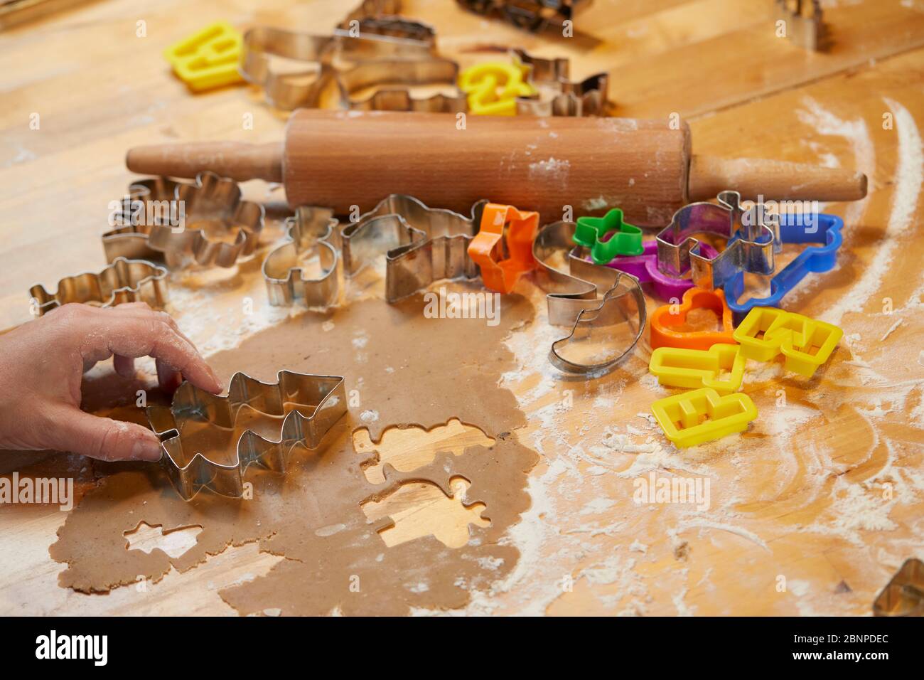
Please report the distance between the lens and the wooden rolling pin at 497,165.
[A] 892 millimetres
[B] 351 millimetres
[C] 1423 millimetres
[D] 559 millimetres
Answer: A
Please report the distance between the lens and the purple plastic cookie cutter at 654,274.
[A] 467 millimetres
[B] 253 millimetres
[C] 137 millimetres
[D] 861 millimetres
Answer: D
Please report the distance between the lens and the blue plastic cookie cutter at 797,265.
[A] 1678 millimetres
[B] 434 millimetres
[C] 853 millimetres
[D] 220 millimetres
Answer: C
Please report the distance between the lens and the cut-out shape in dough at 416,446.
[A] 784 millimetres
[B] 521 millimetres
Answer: A
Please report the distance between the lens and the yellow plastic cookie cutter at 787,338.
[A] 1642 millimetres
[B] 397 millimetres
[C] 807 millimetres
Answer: C
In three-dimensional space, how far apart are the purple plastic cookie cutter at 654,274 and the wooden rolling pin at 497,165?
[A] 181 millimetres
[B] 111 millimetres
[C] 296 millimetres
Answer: B
